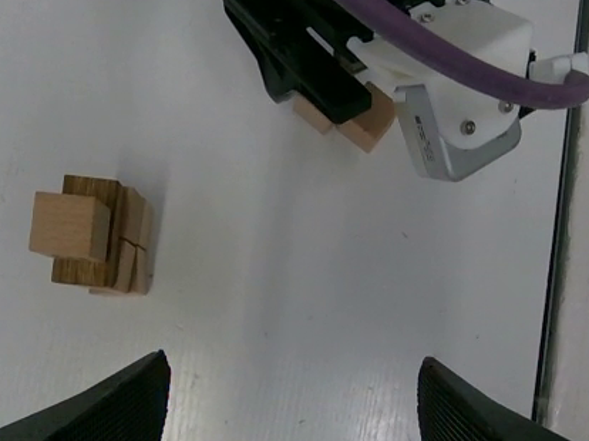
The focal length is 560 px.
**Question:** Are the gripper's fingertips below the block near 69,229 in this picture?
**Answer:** Yes

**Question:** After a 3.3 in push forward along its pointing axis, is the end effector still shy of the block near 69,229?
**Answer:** Yes

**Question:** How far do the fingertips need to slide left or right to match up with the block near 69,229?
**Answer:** 0.115 m to the left

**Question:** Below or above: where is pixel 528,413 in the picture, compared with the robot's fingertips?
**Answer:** Below

